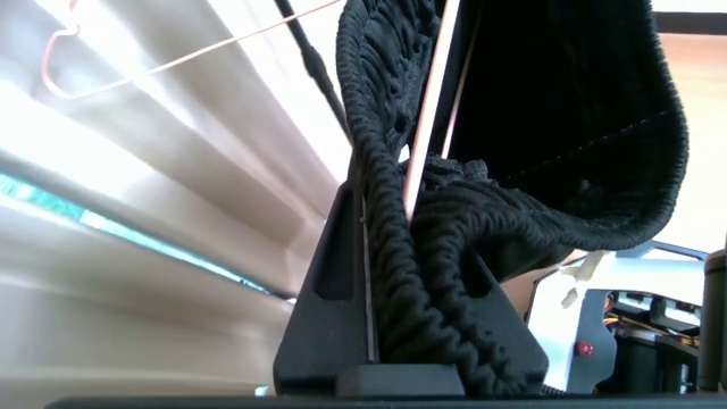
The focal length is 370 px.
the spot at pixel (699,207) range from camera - 1.12 m
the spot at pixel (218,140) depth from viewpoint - 0.77 m
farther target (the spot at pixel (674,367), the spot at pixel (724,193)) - the spot at pixel (724,193)
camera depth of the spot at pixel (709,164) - 1.15 m
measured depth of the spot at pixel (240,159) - 0.84 m
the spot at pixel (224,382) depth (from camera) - 0.94 m
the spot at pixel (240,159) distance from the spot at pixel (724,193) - 1.40 m
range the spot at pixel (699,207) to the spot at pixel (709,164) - 0.16 m
